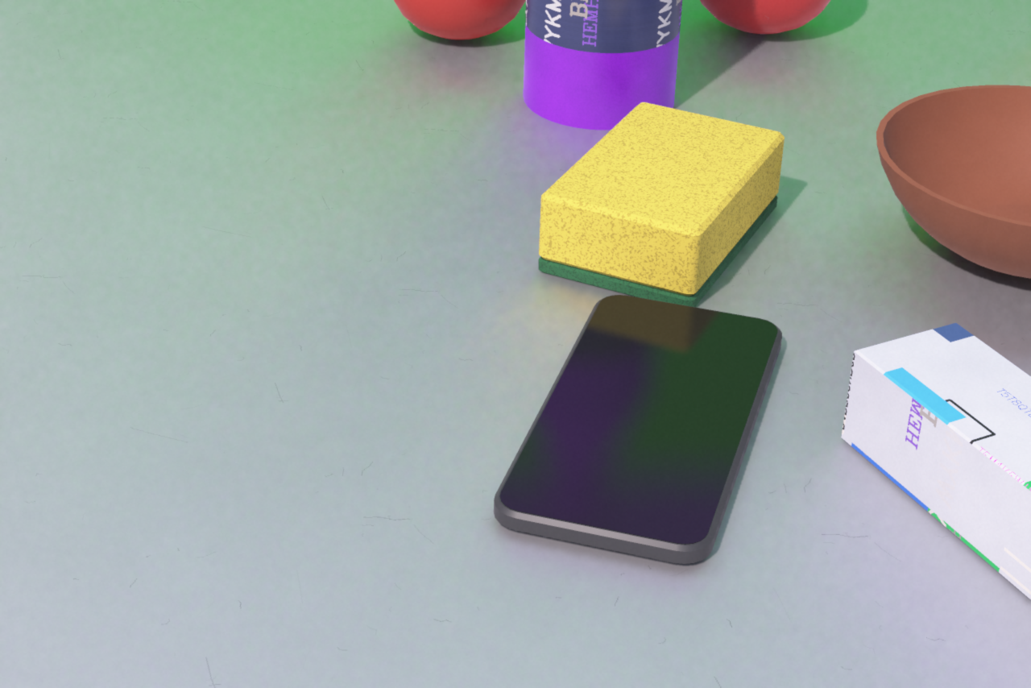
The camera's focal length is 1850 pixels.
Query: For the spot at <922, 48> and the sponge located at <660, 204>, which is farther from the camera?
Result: The spot at <922, 48>
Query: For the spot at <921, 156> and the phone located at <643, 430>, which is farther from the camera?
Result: The spot at <921, 156>
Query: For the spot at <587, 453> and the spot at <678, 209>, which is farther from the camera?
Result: The spot at <678, 209>
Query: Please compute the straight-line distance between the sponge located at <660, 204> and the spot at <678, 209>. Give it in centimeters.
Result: 0.8cm
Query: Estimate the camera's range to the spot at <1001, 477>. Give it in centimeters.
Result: 59.8cm
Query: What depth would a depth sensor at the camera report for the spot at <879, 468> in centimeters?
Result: 65.8cm
